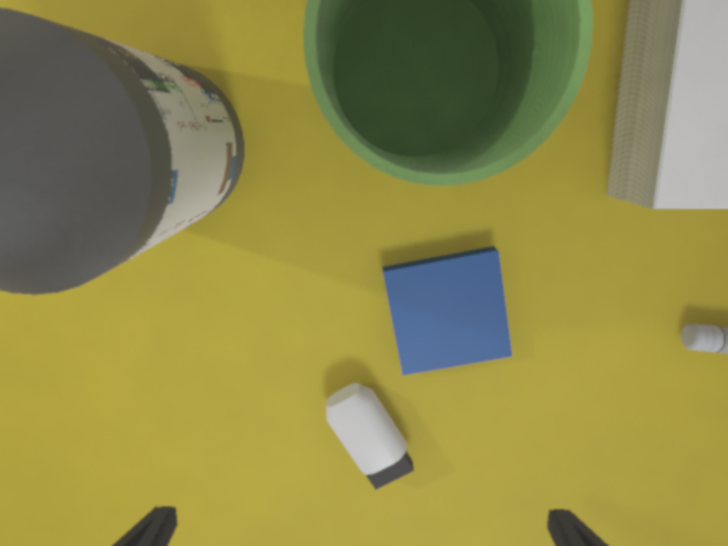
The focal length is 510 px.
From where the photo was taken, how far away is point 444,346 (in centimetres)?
22.3

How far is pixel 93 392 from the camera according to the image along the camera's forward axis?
238mm

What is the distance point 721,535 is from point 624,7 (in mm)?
255

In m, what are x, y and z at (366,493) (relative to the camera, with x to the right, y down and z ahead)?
(0.001, 0.109, 0.254)

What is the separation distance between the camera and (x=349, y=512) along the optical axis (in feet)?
0.84

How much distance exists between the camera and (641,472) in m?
0.25

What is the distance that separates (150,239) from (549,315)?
169mm

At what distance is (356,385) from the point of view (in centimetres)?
23.0

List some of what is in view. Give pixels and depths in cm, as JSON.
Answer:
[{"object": "bottle", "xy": [52, 149], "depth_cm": 9.8}, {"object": "plug", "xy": [368, 435], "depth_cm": 22.6}, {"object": "block", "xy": [715, 63], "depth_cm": 16.5}, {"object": "tile", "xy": [448, 310], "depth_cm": 21.8}, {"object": "mug", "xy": [446, 42], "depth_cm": 19.3}]

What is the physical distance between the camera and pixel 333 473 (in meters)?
0.25

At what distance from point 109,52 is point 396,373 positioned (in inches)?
6.70

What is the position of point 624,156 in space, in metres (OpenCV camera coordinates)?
(0.100, -0.045, 0.198)

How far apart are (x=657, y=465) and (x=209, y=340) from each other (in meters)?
0.22

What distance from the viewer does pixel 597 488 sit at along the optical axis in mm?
253

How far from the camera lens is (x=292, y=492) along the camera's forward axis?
0.25 m
